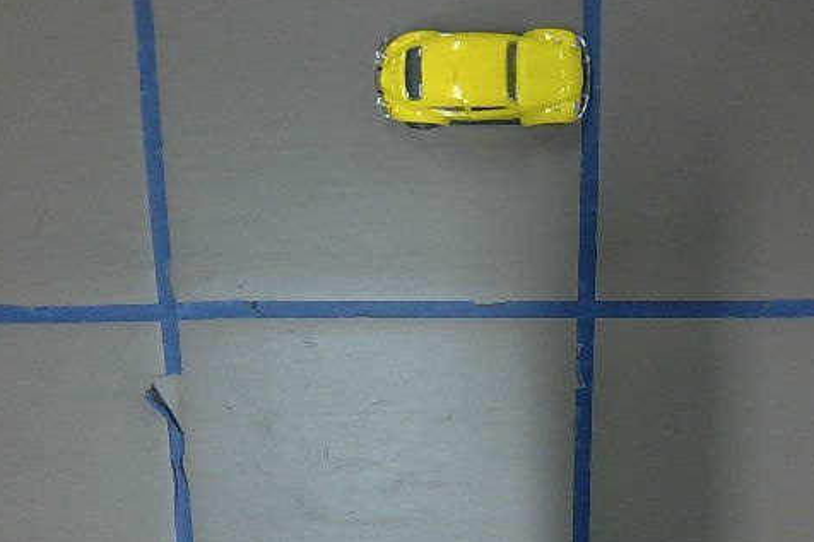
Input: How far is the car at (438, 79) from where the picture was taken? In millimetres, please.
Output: The camera is 406 millimetres from the car at (438, 79).
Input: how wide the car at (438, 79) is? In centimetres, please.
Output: The car at (438, 79): about 4.4 centimetres.
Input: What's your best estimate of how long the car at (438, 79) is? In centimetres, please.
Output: Roughly 11.3 centimetres.
